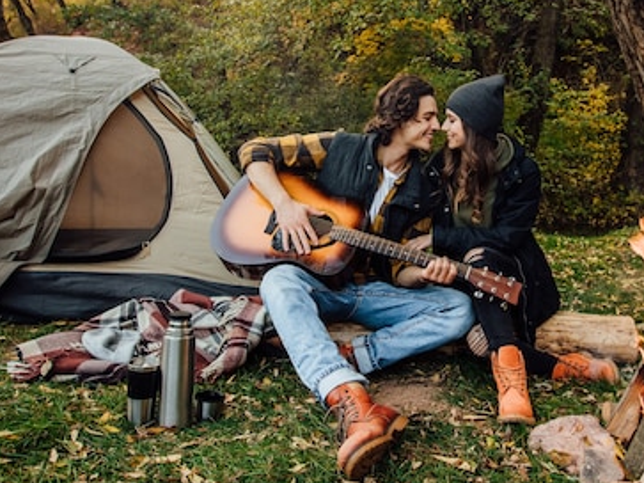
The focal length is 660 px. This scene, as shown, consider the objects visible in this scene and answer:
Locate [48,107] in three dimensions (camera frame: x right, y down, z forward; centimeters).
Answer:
(-175, -88, 448)

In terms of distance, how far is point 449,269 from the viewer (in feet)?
9.30

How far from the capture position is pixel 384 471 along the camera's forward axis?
2415 mm

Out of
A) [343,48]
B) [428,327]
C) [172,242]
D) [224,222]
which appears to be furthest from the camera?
[343,48]

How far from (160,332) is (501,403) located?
1768 mm

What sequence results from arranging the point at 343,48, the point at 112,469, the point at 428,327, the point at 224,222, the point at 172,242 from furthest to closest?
the point at 343,48 → the point at 172,242 → the point at 224,222 → the point at 428,327 → the point at 112,469

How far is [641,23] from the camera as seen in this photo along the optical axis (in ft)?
18.0

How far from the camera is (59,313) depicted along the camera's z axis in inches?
165

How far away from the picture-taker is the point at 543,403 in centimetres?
289

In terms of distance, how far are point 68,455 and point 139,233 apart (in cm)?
211

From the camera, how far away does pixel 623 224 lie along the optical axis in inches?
389

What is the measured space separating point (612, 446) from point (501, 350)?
0.62 m

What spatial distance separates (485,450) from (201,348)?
1.50m

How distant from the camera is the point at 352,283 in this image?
335 centimetres

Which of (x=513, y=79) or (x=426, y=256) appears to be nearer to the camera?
(x=426, y=256)

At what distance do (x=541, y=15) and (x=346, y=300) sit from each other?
7.59 m

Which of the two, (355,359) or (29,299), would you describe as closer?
(355,359)

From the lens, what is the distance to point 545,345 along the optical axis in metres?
3.30

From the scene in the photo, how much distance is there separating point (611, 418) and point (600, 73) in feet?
30.1

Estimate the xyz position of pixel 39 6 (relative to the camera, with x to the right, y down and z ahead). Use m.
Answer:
(-7.03, -5.94, 17.26)

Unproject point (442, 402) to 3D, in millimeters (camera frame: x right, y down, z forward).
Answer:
(540, 710, 2960)

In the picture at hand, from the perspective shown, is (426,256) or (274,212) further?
(274,212)

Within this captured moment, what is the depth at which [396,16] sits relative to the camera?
25.3 feet
